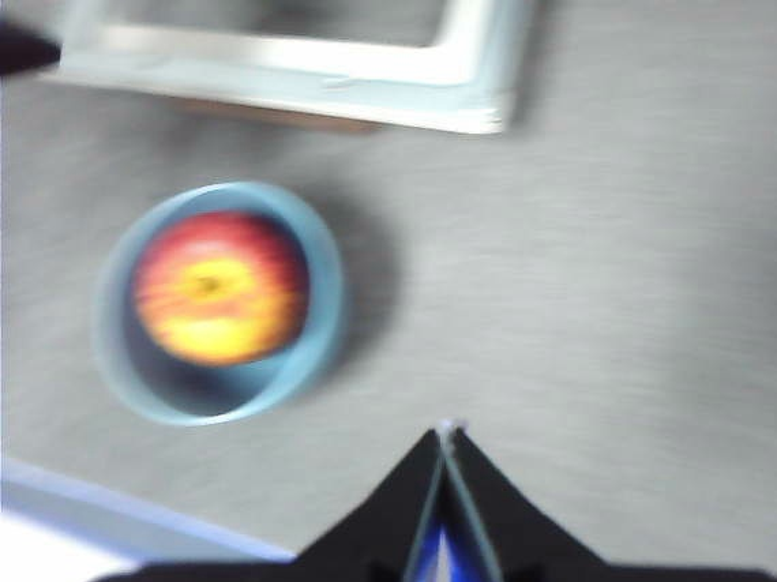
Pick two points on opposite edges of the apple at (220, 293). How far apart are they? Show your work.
True span ≈ 7.4 cm
Endpoints: (220, 211), (220, 364)
Span in the image = 364 − 211 = 153 px
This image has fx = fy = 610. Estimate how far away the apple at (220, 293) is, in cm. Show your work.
Depth = focal length × true span / span in the image = 610 × 7.4 / 153 = 29.5 cm
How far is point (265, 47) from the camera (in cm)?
33.9
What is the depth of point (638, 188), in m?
0.321
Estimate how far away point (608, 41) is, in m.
0.345
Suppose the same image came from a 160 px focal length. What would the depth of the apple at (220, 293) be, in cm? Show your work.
Depth = focal length × true span / span in the image = 160 × 7.4 / 153 = 7.7 cm
